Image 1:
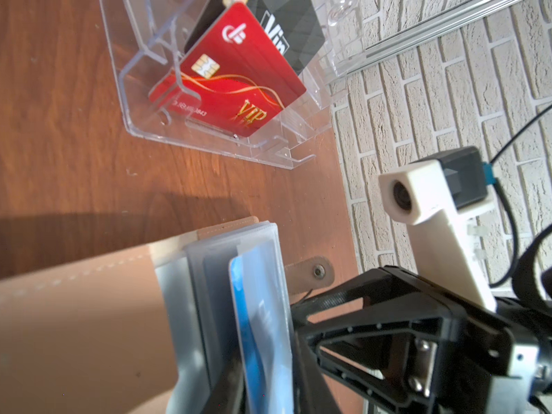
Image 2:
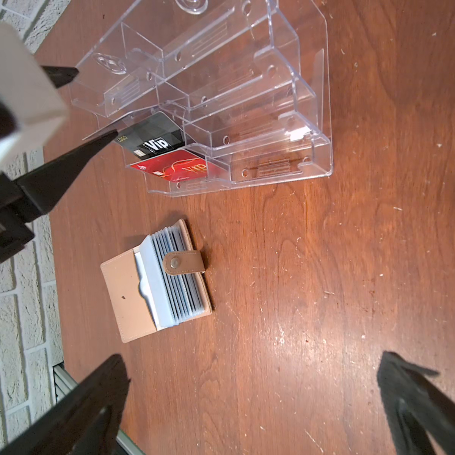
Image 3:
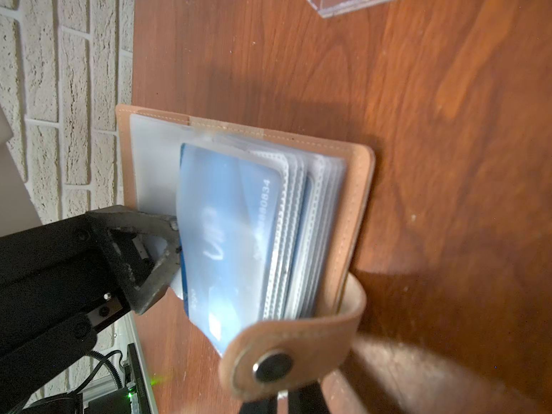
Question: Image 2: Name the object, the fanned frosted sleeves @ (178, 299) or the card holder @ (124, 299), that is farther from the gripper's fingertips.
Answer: The card holder

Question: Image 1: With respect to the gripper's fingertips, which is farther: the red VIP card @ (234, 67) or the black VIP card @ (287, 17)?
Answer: The black VIP card

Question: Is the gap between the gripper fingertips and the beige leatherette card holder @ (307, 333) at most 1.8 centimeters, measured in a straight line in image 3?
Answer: No

